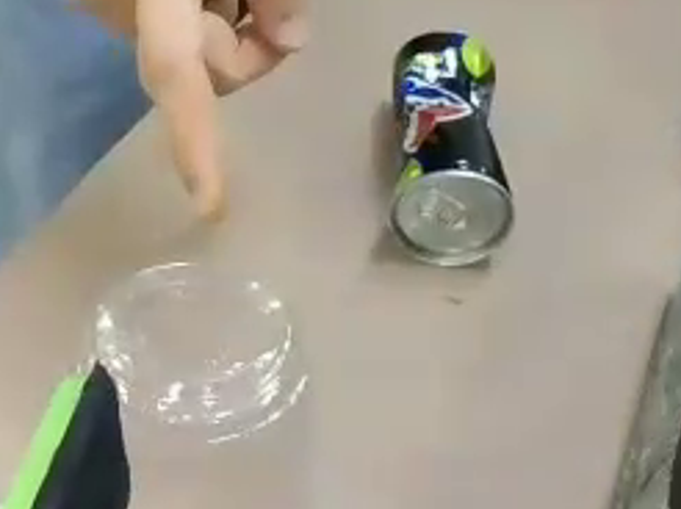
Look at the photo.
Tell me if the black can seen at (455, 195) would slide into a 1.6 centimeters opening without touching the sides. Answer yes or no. No.
